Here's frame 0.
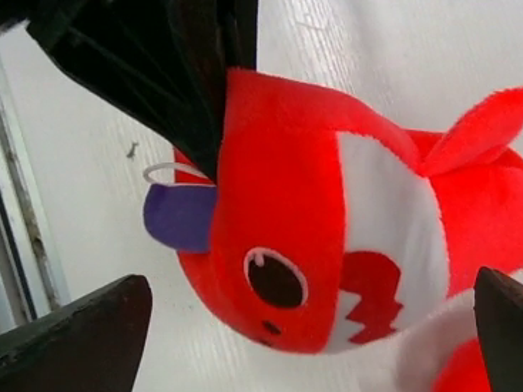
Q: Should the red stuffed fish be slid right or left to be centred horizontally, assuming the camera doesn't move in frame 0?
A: left
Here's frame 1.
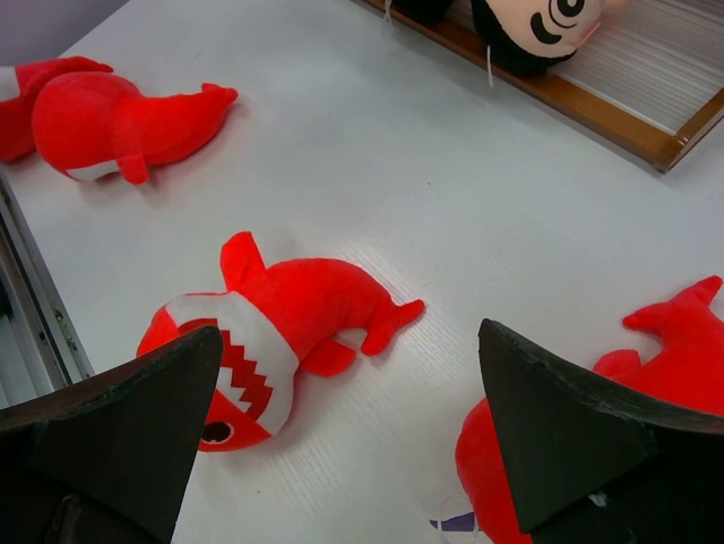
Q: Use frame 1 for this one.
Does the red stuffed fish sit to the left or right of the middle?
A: left
